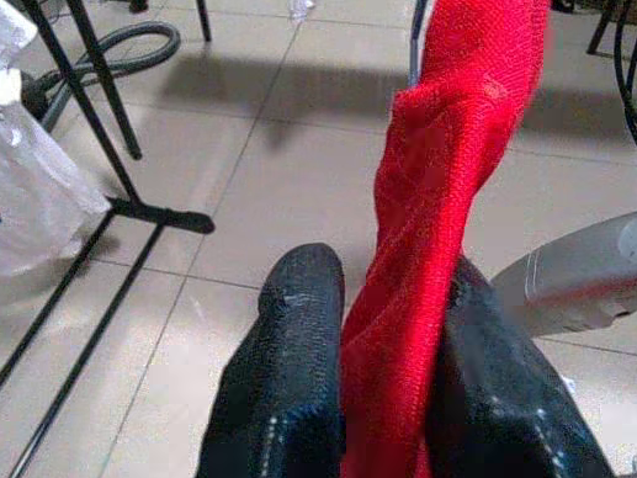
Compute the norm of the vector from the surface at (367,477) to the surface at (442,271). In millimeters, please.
Looks like 31 mm.
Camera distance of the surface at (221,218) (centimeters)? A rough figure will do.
Roughly 120 cm.
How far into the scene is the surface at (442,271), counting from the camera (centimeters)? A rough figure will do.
Around 6 cm.
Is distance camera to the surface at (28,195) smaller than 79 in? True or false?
True
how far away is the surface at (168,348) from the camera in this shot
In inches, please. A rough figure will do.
The depth is 40 in.
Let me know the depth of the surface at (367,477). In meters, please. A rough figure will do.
Roughly 0.07 m.
